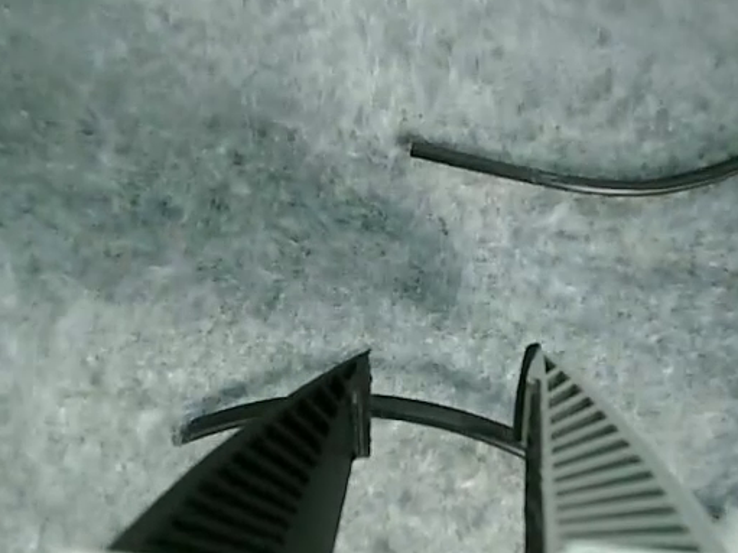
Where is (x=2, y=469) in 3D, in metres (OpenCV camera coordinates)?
(-0.085, 0.045, 0.156)

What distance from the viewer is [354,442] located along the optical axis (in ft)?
0.394

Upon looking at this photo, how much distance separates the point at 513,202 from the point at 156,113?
0.079m

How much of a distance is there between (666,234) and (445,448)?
0.222 ft

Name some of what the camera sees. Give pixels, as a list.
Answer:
- thin black cable [432,413]

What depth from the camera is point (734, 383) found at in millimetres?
141

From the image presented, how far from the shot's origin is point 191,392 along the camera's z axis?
150mm

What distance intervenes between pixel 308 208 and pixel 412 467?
0.062 metres

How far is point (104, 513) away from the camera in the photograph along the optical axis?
0.156m

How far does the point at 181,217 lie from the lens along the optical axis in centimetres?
14.6

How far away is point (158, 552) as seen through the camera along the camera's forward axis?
80 millimetres

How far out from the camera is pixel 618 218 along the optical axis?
0.461ft

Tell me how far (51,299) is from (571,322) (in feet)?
0.379

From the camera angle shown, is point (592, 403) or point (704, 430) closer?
point (592, 403)

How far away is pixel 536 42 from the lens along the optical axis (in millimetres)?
137

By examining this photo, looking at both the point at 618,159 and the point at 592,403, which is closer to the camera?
the point at 592,403

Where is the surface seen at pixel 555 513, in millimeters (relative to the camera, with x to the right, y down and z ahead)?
(24, 31, 84)
